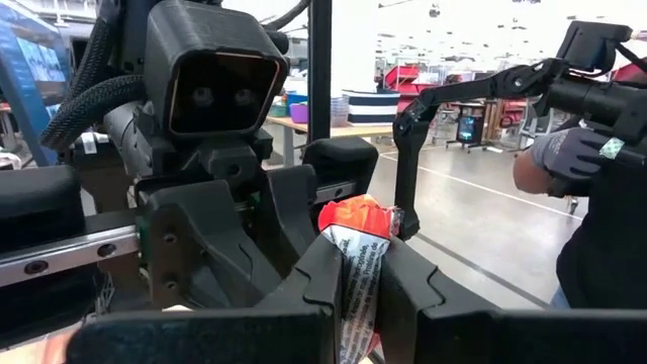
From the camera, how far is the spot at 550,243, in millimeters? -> 2830 millimeters
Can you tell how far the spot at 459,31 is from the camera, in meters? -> 4.825 meters
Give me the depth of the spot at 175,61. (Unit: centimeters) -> 11.8 centimeters
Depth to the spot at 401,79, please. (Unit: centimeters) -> 485.5 centimeters
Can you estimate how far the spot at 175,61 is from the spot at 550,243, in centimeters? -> 342.2 centimeters
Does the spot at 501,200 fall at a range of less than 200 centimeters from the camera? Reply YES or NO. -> NO
